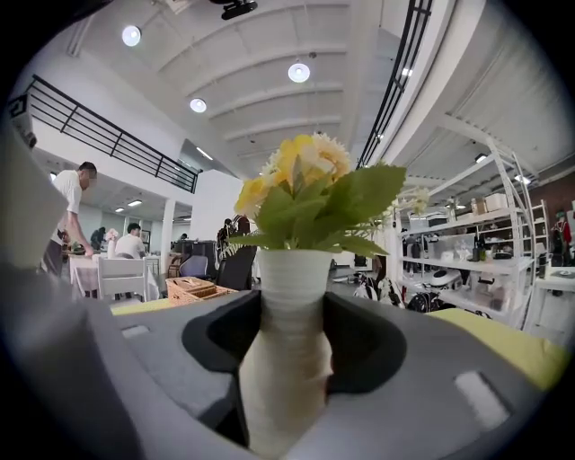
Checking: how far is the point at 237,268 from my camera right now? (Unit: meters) 1.336 m
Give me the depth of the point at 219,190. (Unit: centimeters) 390.1 cm
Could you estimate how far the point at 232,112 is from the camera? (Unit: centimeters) 409.9 cm
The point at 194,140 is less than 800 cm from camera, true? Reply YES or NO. YES
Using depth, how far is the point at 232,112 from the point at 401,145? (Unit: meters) 5.670 m
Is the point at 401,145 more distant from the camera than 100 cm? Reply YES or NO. YES
